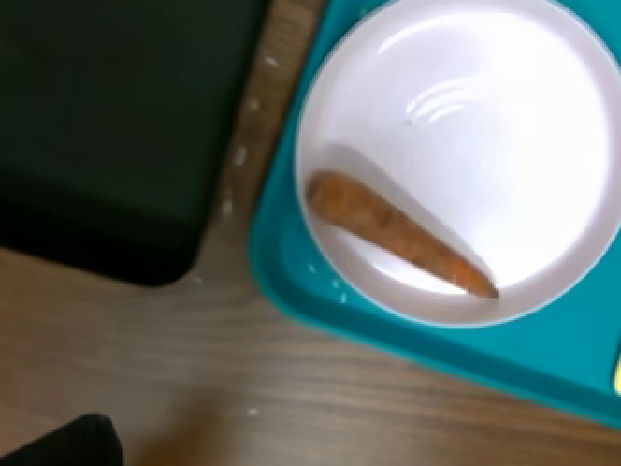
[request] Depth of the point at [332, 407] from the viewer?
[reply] 15.3 inches
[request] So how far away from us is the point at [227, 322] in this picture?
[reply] 14.8 inches
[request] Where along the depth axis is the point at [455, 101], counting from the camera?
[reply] 12.8 inches
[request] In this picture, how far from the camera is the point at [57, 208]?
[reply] 14.2 inches
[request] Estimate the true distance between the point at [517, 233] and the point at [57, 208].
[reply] 10.2 inches
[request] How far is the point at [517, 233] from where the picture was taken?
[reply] 13.5 inches
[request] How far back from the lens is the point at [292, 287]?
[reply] 14.1 inches
